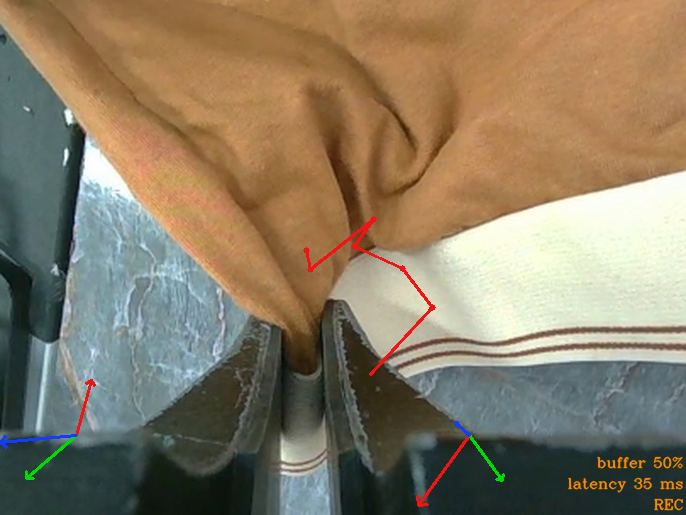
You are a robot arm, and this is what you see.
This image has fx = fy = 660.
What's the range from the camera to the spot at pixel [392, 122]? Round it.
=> 0.15 meters
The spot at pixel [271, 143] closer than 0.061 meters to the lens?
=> nope
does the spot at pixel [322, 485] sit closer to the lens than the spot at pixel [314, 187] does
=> nope
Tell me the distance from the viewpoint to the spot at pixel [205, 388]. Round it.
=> 0.10 meters
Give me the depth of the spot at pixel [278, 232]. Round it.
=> 0.14 meters
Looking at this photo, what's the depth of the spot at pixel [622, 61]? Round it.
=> 0.12 meters
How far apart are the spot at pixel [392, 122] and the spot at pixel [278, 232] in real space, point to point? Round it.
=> 0.04 meters
